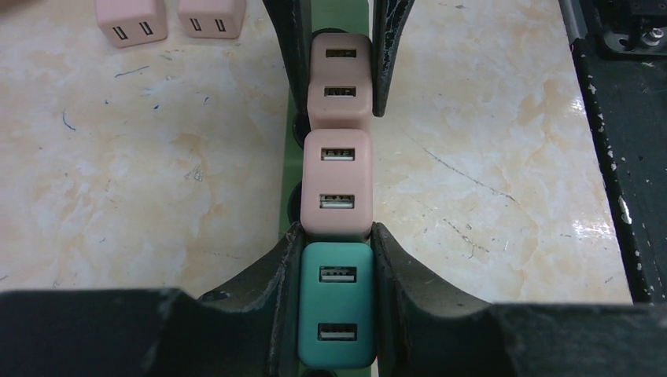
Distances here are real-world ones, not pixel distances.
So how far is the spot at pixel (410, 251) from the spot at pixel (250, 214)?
10.0 centimetres
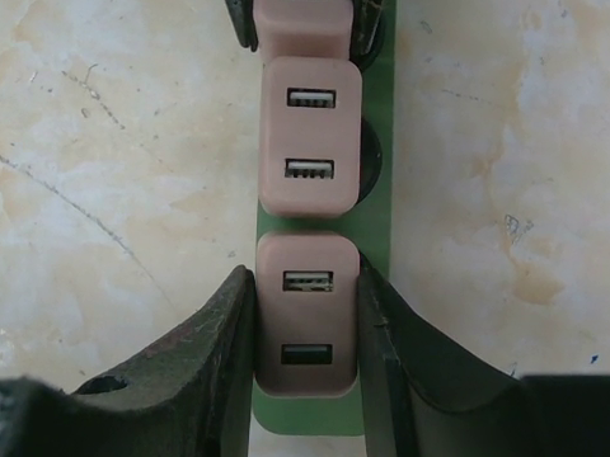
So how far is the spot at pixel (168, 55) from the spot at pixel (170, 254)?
7.7 centimetres
